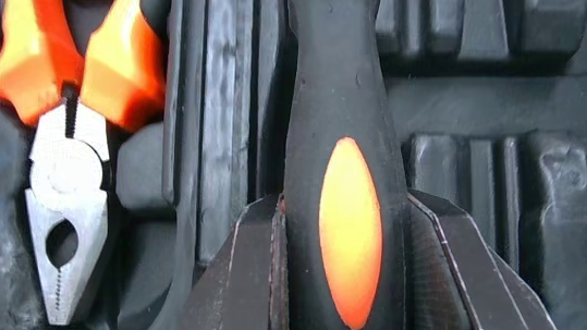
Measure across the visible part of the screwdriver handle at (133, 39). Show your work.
Actual span ≈ 1.9 cm
Edges: (91, 37), (161, 41)
Apparent span = √((161 - 91)² + (41 - 37)²) = 70 px
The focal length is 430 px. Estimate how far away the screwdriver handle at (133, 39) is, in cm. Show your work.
Distance = focal length × actual span / apparent span = 430 × 1.9 / 70 = 11.7 cm
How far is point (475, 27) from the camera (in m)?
0.119
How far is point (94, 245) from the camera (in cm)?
11.3
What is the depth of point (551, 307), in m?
0.102
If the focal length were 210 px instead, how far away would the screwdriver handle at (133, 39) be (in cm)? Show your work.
Distance = focal length × actual span / apparent span = 210 × 1.9 / 70 = 5.7 cm
